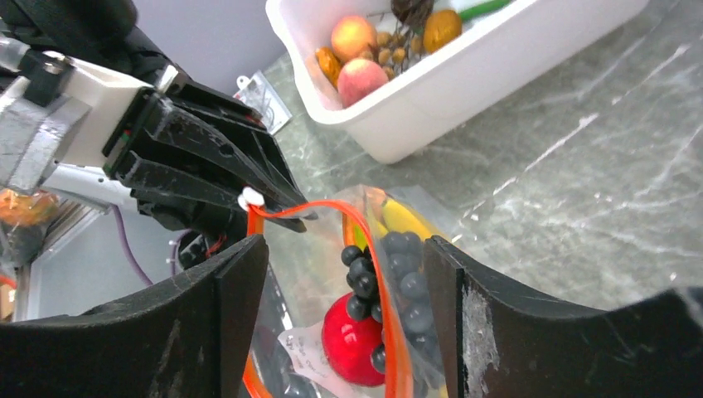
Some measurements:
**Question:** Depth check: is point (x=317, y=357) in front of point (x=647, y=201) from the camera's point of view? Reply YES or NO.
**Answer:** YES

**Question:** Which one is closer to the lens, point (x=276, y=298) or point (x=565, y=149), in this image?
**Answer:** point (x=565, y=149)

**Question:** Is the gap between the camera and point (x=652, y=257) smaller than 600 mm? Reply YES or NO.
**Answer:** YES

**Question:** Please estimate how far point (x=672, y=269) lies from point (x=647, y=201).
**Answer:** 65 mm

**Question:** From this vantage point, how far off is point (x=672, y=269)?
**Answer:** 311 mm

